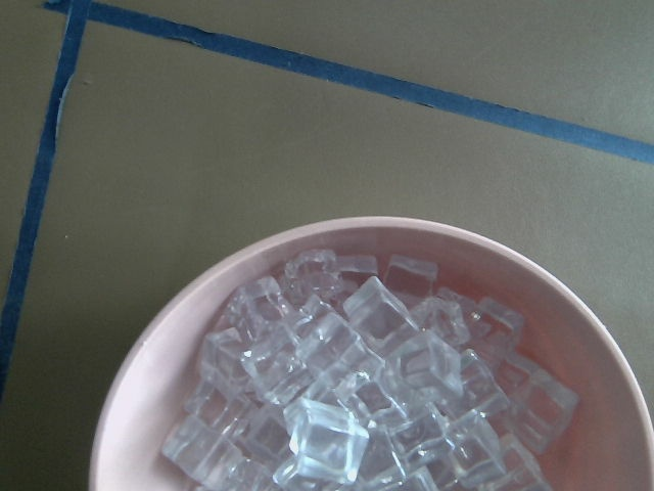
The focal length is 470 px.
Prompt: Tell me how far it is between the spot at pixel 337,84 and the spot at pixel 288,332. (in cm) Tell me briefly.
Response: Around 14 cm.

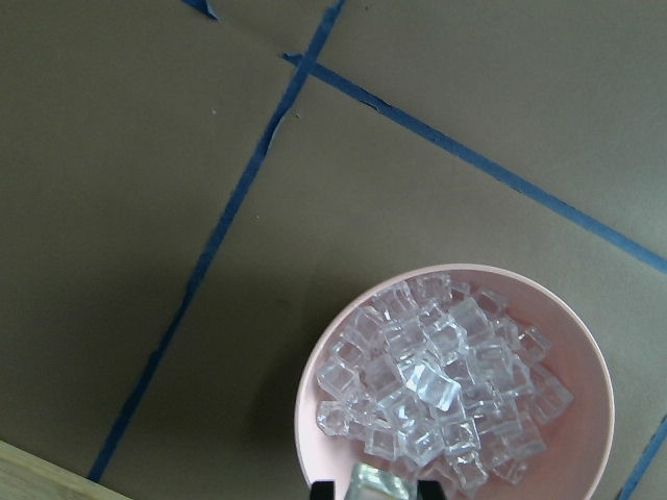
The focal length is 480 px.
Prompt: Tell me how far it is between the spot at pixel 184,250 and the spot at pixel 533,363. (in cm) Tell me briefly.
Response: Around 28 cm.

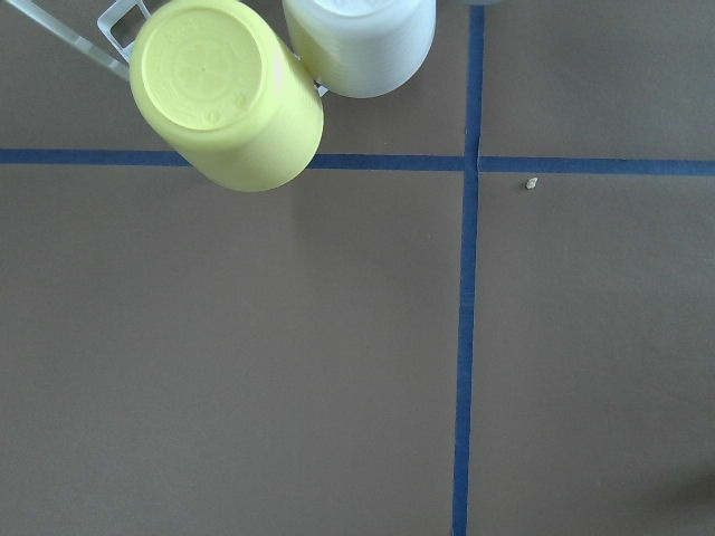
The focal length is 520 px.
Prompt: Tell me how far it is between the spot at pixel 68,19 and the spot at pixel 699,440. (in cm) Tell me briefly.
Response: Around 50 cm.

